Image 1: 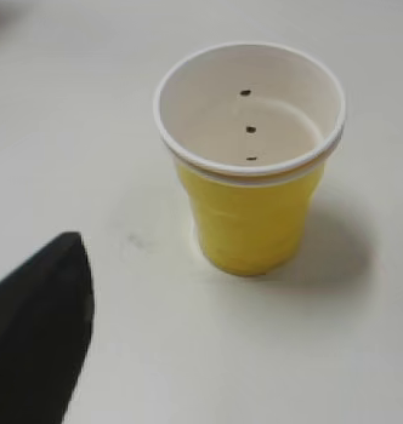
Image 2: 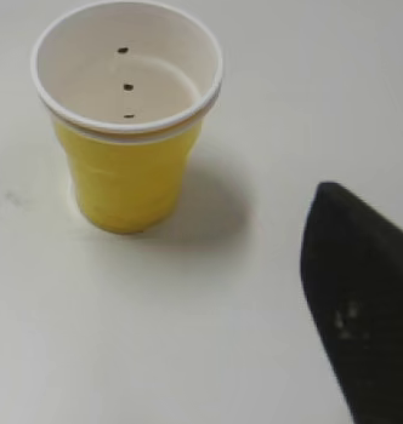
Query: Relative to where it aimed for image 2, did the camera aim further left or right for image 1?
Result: left
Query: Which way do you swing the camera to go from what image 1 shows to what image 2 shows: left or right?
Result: right
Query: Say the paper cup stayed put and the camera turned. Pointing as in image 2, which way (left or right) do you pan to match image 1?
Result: left
